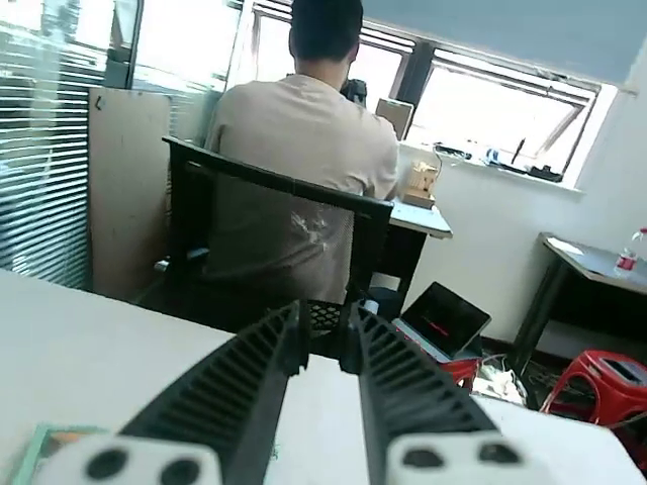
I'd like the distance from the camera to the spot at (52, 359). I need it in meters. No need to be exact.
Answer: 0.52 m
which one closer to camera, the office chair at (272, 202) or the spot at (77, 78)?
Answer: The office chair at (272, 202)
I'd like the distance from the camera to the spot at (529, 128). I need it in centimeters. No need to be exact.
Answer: 240 cm
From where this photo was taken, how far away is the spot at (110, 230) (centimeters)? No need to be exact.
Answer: 131 cm
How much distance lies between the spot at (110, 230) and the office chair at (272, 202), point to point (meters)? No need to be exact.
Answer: 0.62 m
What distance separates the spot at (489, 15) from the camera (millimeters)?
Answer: 2196 mm
